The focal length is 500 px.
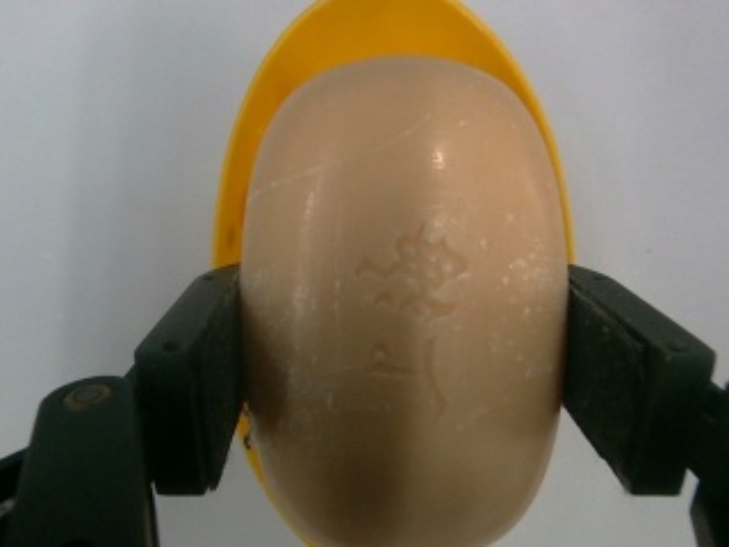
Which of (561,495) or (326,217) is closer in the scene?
(326,217)

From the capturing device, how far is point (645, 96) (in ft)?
0.521

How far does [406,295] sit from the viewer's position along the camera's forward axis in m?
0.075

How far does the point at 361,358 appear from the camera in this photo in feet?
0.251

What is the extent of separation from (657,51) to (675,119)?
0.023 meters

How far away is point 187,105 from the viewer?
0.519 ft

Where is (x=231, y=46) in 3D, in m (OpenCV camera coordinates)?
(-0.043, -0.073, 0.158)

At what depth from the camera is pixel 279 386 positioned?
0.268ft

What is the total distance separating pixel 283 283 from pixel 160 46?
0.121m

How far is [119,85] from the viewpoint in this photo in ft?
0.519

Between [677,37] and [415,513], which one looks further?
[677,37]

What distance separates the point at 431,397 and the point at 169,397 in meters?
0.038

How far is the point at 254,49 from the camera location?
15.8 centimetres

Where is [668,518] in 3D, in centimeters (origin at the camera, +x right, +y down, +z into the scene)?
(9.8, 7.9, 15.9)

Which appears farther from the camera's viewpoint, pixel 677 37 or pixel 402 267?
pixel 677 37

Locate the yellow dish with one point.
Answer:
(390, 35)

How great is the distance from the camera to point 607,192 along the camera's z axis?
15.9cm

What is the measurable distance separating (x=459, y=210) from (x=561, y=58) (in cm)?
11.4
